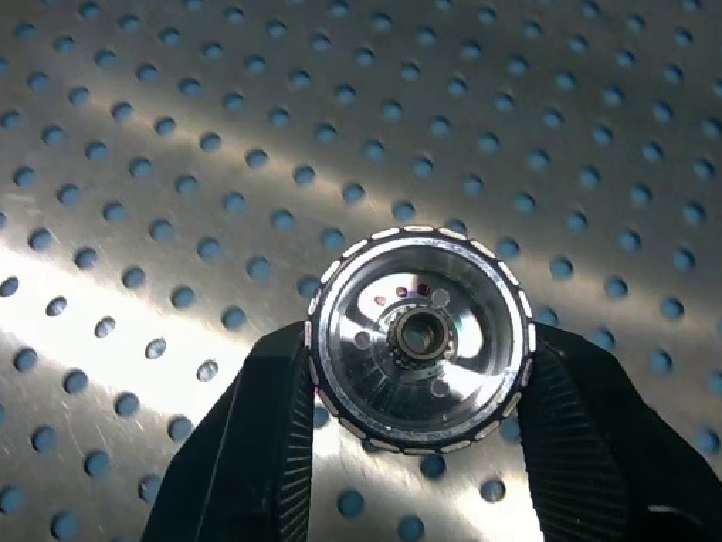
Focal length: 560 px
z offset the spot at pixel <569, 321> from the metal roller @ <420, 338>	8.5 centimeters
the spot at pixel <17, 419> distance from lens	15.8 centimeters
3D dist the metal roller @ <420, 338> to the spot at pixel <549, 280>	10.4 centimeters
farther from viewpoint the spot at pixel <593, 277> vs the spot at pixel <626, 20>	the spot at pixel <626, 20>
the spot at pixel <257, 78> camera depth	20.4 centimeters
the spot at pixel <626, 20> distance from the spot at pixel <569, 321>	12.7 centimeters
